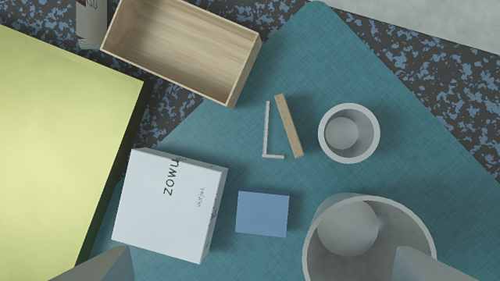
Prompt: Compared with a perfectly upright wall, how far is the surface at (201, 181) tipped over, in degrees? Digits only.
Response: 90

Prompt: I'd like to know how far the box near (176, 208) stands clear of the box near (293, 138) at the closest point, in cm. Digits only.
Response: 5.9

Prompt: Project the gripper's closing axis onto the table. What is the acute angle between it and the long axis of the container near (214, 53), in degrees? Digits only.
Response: 25

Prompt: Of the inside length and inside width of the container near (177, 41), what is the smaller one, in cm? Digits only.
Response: 6.0

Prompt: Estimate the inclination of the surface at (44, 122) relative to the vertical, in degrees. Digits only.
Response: 90

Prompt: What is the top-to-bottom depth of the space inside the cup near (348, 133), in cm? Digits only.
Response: 4.0

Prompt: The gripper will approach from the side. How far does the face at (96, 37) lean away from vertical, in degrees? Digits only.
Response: 0

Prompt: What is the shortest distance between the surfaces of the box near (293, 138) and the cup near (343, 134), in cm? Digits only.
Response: 1.4

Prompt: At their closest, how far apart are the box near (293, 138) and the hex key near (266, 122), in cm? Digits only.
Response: 0.4

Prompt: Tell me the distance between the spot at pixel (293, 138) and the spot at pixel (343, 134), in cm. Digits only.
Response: 5.2

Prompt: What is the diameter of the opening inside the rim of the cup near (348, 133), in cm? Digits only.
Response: 3.7

